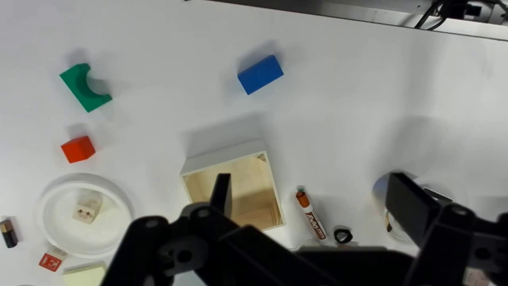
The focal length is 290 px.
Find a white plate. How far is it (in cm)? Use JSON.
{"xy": [49, 215], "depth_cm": 50.4}
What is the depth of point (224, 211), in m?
0.126
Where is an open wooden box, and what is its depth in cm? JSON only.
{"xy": [222, 158], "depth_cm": 46.5}
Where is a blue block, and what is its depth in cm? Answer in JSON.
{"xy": [260, 74], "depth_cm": 41.7}
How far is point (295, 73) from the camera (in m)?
0.443
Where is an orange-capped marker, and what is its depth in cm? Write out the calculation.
Location: (311, 216)
Edges: (297, 187), (323, 240)
Apparent span = sqrt((323 - 297)^2 + (240 - 187)^2) = 59 px
Physical span: about 11.4 cm
Depth = focal length * physical span / apparent span = 290 * 11.4 / 59 = 56.0 cm
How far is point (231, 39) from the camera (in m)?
0.421
